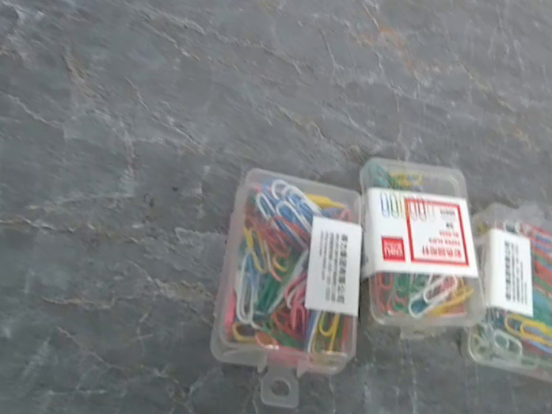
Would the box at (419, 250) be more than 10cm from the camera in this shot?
yes
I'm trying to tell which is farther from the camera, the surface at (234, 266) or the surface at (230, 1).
the surface at (230, 1)
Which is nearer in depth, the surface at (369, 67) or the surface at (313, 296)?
the surface at (313, 296)
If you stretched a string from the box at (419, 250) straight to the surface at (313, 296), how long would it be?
5cm
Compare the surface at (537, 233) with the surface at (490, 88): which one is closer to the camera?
the surface at (537, 233)
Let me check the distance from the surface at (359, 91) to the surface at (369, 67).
2cm
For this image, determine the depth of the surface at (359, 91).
28cm
